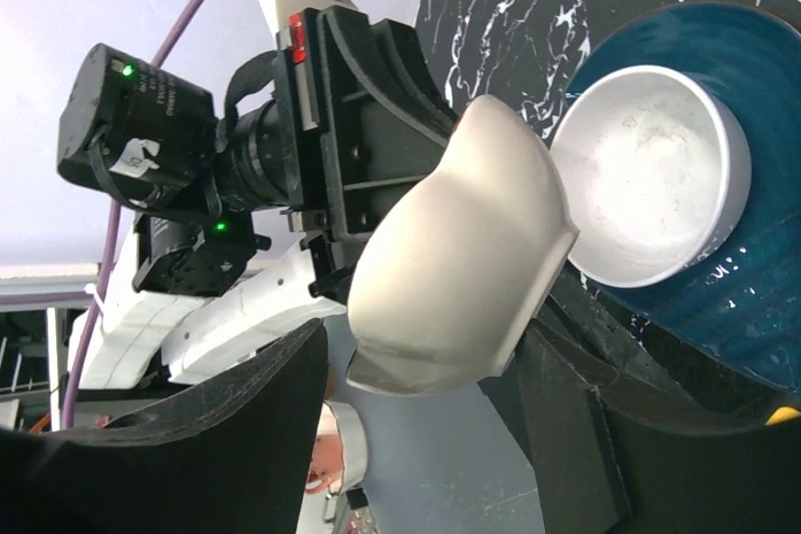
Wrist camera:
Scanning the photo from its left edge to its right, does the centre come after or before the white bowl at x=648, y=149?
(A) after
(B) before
(B) before
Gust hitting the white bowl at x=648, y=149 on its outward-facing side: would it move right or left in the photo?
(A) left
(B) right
(A) left
